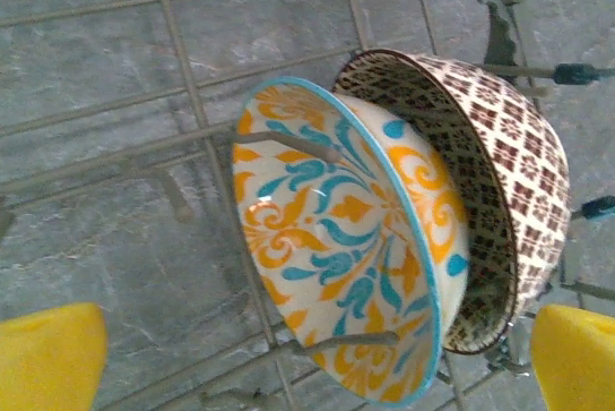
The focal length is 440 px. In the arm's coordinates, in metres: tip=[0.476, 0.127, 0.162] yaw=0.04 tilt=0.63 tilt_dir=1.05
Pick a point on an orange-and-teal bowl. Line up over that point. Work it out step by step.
Orange-and-teal bowl: at (343, 242)
Going straight down, the gripper lands at: (218, 246)
Offset right in the image ≈ 0.051 m
Offset up in the image ≈ 0.004 m
Image right, in the arm's axes = (cos(yaw), sin(yaw)) = (cos(0.04), sin(0.04)) = (0.999, 0.040)
Image up, in the arm's axes = (-sin(yaw), cos(yaw)) = (-0.040, 0.999)
Move = offset right × image right + offset up × image up = 0.051 × (0.999, 0.040) + 0.004 × (-0.040, 0.999) = (0.051, 0.006) m
New position = tip + move = (0.476, 0.127) + (0.051, 0.006) = (0.527, 0.133) m
Distance to move = √(0.051² + 0.006²) = 0.051 m
Lined up before moving (within 0.02 m)? 0.051 ≥ 0.02, so no
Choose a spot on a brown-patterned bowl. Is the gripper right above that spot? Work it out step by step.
Brown-patterned bowl: at (507, 197)
Going straight down, the gripper lands at: (218, 246)
Offset right in the image ≈ 0.058 m
Offset up in the image ≈ 0.027 m
Image right, in the arm's axes = (cos(yaw), sin(yaw)) = (cos(0.04), sin(0.04)) = (0.999, 0.040)
Image up, in the arm's axes = (-sin(yaw), cos(yaw)) = (-0.040, 0.999)
Move = offset right × image right + offset up × image up = 0.058 × (0.999, 0.040) + 0.027 × (-0.040, 0.999) = (0.057, 0.029) m
New position = tip + move = (0.476, 0.127) + (0.057, 0.029) = (0.533, 0.156) m
Distance to move = √(0.057² + 0.029²) = 0.064 m
Lined up (within 0.02 m)? 0.064 ≥ 0.02, so no
